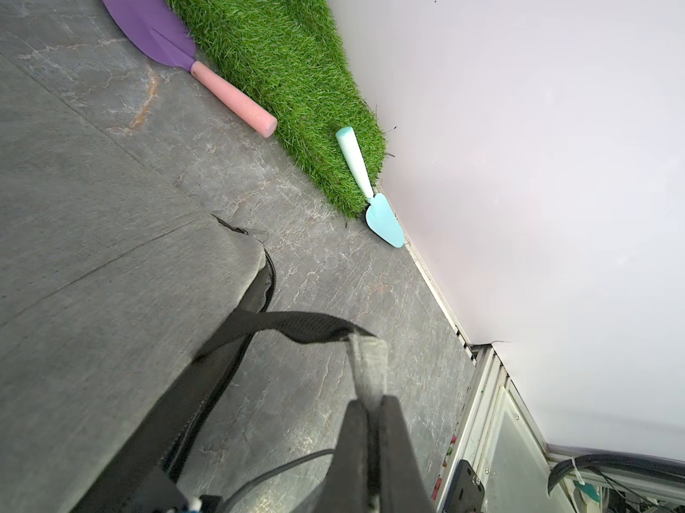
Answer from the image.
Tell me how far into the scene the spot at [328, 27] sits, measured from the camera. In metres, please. 0.442
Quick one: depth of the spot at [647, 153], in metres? 0.316
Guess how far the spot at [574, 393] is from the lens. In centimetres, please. 53.7
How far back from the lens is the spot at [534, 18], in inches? 12.6
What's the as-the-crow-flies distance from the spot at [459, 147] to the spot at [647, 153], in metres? 0.226
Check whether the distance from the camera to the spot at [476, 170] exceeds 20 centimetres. yes
